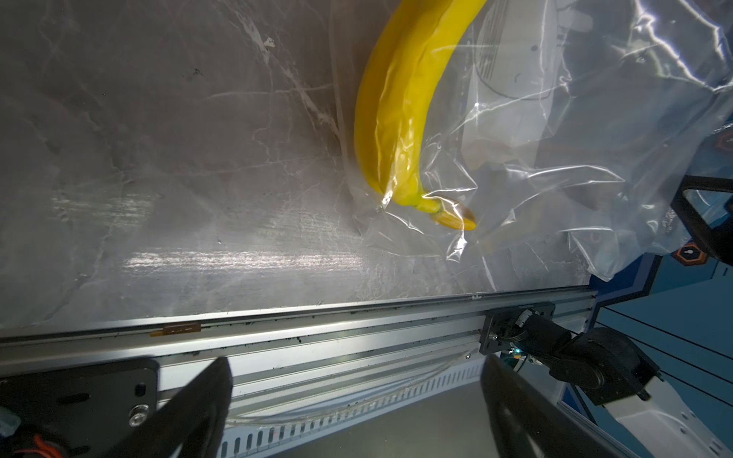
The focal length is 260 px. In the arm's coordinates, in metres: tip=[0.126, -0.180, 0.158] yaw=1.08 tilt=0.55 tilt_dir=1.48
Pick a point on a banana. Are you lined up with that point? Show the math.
Banana: at (426, 27)
Spot straight below the gripper: (273, 247)
Error right in the image ≈ 0.074 m
Error up in the image ≈ 0.136 m
Image right, in the arm's axes = (cos(yaw), sin(yaw)) = (cos(1.08), sin(1.08)) = (0.471, 0.882)
Image up, in the arm's axes = (-sin(yaw), cos(yaw)) = (-0.882, 0.471)
Move = error right × image right + error up × image up = 0.074 × (0.471, 0.882) + 0.136 × (-0.882, 0.471) = (-0.085, 0.129) m
Goal = tip + move = (0.126, -0.180) + (-0.085, 0.129) = (0.041, -0.051) m
Distance to move = √((-0.085)² + 0.129²) = 0.154 m
Lined up (within 0.02 m)? 0.154 ≥ 0.02, so no
